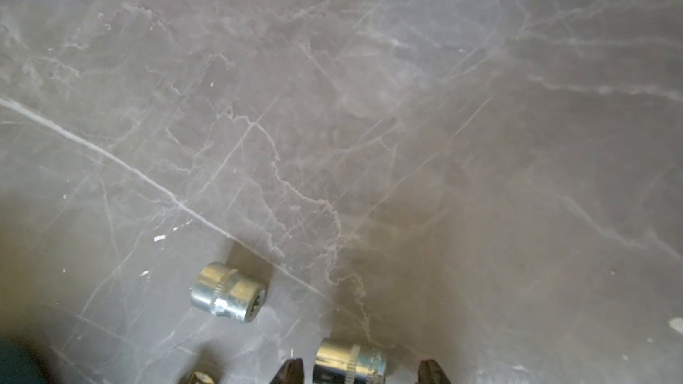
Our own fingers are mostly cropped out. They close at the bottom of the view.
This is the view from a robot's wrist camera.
1. For alignment with the chrome socket seen at x=232, y=296, what lateral step should the arm take in centimetres?
About 4.6 cm to the left.
2. how far till the fingertips are even with the chrome socket seen at x=232, y=296
(in centimetres)
The chrome socket seen at x=232, y=296 is 2.0 cm ahead.
